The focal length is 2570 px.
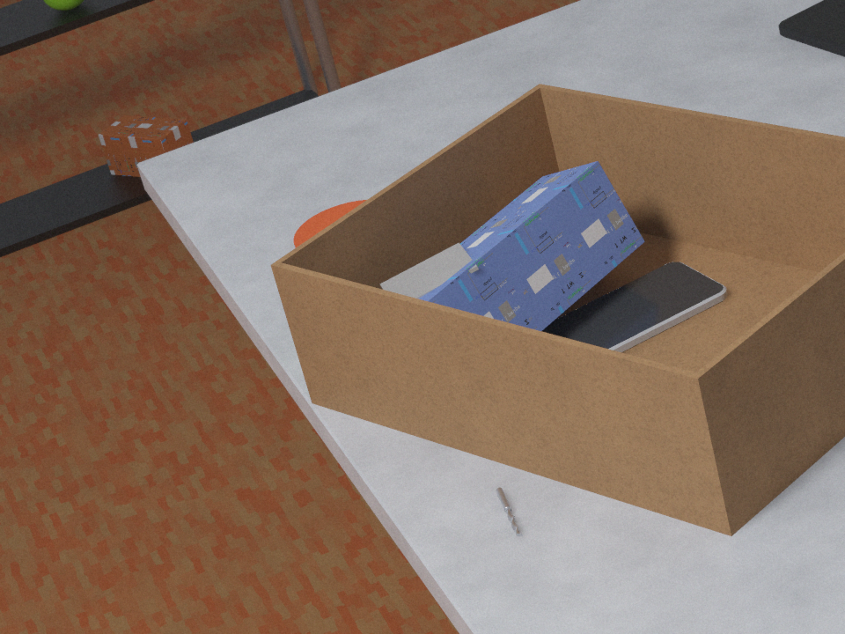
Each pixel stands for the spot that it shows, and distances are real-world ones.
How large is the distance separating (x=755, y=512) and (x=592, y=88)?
0.716m

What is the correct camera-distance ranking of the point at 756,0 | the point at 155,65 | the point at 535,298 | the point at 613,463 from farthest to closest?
the point at 155,65 → the point at 756,0 → the point at 535,298 → the point at 613,463

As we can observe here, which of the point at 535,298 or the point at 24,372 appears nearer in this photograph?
the point at 535,298

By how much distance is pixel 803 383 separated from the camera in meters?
1.666

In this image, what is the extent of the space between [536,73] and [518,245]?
20.25 inches

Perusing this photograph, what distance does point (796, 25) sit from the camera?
7.459 feet

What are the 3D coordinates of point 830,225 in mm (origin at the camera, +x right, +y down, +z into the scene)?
(297, -66, 1871)

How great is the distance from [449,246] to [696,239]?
0.191 metres

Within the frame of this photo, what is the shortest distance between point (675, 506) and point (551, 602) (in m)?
0.109

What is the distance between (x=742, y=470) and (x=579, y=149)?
457 millimetres

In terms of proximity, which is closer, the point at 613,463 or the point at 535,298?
the point at 613,463

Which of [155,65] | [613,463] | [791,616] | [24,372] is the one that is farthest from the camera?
[155,65]

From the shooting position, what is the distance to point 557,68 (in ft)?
7.695

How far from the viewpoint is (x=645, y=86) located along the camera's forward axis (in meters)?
2.266

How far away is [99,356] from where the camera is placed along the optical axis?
11.364 ft

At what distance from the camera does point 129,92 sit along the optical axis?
4.257 metres

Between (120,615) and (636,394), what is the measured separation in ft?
4.539

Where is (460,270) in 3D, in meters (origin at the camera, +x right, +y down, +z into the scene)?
(0.027, -0.033, 1.840)

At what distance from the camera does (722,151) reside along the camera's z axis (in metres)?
1.911

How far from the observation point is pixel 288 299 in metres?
1.868

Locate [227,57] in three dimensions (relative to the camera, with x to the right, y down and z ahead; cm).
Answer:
(-32.6, -43.3, 429.0)

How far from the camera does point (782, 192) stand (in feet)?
6.195
